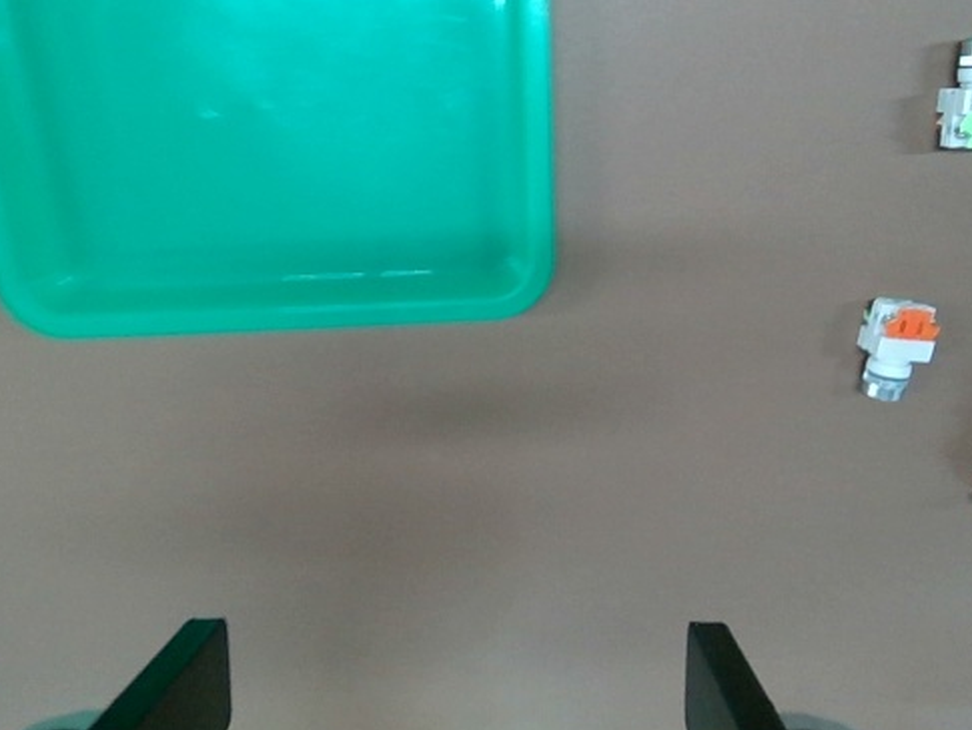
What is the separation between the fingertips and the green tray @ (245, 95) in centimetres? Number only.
38.5
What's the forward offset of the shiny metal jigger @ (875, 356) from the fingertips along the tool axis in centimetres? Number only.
not in the image
